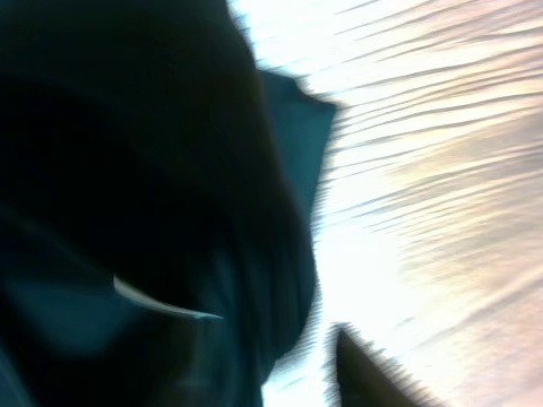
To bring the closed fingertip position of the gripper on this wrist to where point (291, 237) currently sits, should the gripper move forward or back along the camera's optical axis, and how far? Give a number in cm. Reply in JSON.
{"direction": "forward", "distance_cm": 11.2}

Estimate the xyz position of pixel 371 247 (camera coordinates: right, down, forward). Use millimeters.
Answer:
(61, 27, 223)

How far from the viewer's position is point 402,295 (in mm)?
239

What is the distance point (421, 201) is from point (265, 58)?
12.4 cm

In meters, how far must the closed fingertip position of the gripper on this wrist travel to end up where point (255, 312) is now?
0.124

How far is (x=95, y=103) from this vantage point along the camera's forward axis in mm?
167

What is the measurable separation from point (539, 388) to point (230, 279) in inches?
11.03

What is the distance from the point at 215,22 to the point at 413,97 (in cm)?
11.2

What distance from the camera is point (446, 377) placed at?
27.0cm

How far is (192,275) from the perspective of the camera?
0.658 feet

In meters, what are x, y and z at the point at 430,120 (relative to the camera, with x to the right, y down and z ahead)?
(0.090, -0.047, 0.208)

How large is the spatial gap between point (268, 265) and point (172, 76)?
11.1 centimetres

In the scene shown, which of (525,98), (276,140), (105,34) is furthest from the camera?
(525,98)

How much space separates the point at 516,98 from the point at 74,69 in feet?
0.781

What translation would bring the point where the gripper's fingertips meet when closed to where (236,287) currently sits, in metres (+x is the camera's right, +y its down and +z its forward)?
(-0.018, 0.014, 0.113)

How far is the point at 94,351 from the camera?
20.2 cm

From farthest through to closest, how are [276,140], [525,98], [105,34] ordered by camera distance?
[525,98] > [276,140] > [105,34]

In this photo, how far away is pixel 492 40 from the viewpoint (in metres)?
0.202

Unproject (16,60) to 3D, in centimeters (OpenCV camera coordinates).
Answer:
(-10.9, -6.1, 15.6)

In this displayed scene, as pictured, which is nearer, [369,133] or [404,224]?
[369,133]

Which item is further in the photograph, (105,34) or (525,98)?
(525,98)

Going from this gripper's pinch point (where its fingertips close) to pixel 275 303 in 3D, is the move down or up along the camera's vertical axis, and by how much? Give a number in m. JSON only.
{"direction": "down", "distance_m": 0.025}

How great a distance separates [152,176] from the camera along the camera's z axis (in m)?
0.182

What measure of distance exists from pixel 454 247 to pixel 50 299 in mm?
239

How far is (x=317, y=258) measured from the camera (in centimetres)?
21.8

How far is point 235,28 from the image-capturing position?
17.3 centimetres

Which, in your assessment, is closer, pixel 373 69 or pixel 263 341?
pixel 373 69
